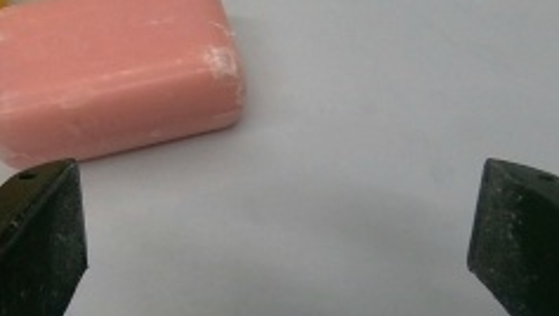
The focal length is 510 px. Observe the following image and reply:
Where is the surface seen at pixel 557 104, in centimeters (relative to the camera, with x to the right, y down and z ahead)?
(9.0, -1.7, 17.4)

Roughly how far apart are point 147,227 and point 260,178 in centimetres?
3.7

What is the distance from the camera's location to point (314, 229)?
14.7 centimetres

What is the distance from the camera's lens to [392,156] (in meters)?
0.162

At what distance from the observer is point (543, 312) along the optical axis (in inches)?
3.32

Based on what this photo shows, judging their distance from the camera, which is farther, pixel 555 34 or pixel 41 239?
pixel 555 34

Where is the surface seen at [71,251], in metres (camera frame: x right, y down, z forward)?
(-0.038, 0.017, 0.090)

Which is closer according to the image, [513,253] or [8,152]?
[513,253]

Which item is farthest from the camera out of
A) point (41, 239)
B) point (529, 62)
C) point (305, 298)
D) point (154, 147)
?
point (529, 62)

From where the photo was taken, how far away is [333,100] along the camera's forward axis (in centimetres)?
17.4

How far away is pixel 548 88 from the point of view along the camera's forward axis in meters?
0.178

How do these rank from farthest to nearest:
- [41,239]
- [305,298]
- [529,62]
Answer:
[529,62] > [305,298] > [41,239]

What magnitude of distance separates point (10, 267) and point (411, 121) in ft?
0.432

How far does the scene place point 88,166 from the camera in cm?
15.8

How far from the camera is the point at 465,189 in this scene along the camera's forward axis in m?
0.155

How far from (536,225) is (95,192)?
4.66 inches

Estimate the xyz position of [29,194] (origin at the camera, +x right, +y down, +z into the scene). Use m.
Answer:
(-0.041, 0.006, 0.080)

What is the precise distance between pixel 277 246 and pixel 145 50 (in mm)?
68

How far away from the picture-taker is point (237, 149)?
0.162 metres

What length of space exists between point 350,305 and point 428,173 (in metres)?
0.049

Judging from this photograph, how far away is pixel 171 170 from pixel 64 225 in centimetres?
7.0

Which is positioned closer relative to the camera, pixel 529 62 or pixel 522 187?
pixel 522 187

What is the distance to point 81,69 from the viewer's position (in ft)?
0.465
